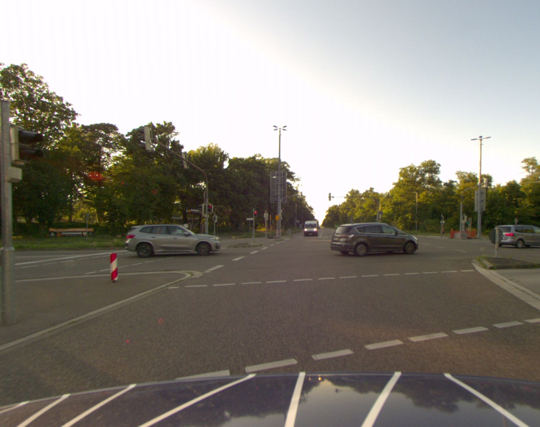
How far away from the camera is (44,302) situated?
6.85 metres

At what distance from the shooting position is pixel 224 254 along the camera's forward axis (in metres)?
16.4

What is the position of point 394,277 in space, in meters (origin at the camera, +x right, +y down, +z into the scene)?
(3.91, 1.98, 8.31)

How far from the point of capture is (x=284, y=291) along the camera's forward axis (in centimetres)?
702

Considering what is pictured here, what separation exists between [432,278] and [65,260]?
16033mm

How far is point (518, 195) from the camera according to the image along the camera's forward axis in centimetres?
5691

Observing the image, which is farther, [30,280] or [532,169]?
[532,169]

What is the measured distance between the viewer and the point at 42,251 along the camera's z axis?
18115 millimetres

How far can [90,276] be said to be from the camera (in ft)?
33.1

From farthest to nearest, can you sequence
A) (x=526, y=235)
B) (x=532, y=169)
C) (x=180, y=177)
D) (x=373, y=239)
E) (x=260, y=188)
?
(x=532, y=169) → (x=260, y=188) → (x=180, y=177) → (x=526, y=235) → (x=373, y=239)

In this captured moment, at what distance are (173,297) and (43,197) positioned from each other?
113 ft

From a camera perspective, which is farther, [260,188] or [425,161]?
[425,161]

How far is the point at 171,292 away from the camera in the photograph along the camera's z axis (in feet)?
24.6

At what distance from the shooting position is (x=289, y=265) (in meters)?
11.6

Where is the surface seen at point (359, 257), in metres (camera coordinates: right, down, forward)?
(4.48, 2.19, 13.49)

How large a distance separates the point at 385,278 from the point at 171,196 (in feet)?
129

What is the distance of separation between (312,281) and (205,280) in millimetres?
3306

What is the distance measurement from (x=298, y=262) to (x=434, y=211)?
67.4 metres

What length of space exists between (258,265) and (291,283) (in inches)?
146

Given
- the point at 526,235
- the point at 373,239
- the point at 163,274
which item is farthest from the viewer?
the point at 526,235

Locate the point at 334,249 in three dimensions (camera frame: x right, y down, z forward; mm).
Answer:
(3022, 1687, 12690)

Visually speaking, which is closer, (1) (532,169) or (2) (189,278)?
(2) (189,278)

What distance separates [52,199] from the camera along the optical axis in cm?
3306
